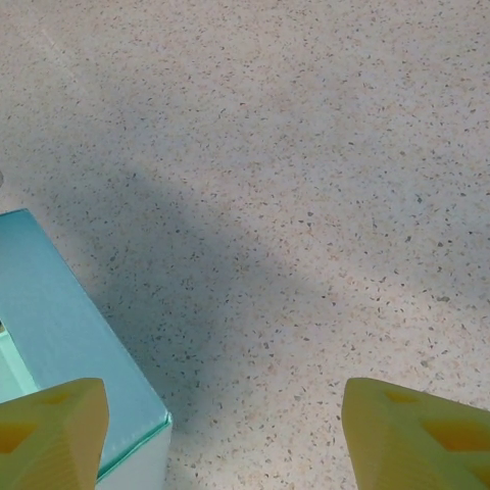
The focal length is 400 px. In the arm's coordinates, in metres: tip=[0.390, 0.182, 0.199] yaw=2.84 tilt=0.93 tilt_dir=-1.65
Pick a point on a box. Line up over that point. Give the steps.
Box: pixel (56, 341)
Spot straight below the gripper: (303, 421)
Error right in the picture ~ -0.090 m
Error up in the picture ~ 0.029 m
Picture right, in the arm's axes = (cos(yaw), sin(yaw)) = (cos(2.84), sin(2.84)) = (-0.955, 0.297)
Picture up, in the arm's axes = (-sin(yaw), cos(yaw)) = (-0.297, -0.955)
Move = error right * picture right + error up * picture up = -0.090 * (-0.955, 0.297) + 0.029 * (-0.297, -0.955) = (0.077, -0.054) m
New position = tip + move = (0.390, 0.182) + (0.077, -0.054) = (0.467, 0.128) m
Length of the move = sqrt(0.077**2 + (-0.054)**2) = 0.094 m
Lined up before moving (within 0.02 m)? 0.094 >= 0.02, so no
